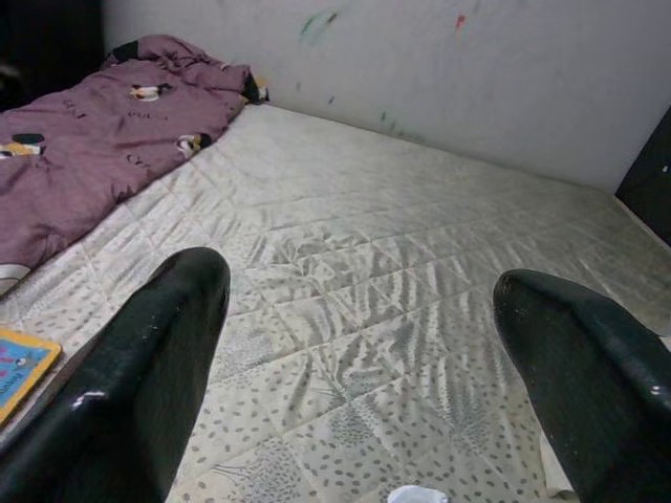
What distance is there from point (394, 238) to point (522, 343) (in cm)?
77.5

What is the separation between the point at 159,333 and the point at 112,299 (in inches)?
22.62

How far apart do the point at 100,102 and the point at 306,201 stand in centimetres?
58.1

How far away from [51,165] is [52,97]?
0.36m

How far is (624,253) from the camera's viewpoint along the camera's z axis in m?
1.05

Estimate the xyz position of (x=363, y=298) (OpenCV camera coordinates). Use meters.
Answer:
(0.040, 0.073, 0.682)

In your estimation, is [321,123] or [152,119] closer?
[152,119]

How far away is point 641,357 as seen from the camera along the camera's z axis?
6.1 centimetres

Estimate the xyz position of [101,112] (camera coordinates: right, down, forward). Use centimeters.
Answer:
(-55.0, -32.6, 98.8)

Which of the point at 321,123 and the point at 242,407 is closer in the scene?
the point at 242,407

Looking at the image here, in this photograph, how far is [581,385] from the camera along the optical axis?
6.9 centimetres

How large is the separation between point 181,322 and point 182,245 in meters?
0.66

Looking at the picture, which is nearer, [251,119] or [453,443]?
[453,443]

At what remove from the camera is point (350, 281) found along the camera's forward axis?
71.2 cm

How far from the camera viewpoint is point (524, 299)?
88 mm

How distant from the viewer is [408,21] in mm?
1248

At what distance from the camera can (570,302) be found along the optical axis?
0.245 feet

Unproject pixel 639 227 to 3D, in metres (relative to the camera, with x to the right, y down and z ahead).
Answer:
(0.858, -0.071, 1.207)

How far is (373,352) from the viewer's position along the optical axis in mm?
589

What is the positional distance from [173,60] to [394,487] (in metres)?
1.31

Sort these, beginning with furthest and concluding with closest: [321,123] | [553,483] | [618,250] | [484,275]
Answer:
[321,123] → [618,250] → [484,275] → [553,483]

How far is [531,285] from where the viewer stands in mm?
88

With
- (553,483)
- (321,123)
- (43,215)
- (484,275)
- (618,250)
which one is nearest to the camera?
(553,483)
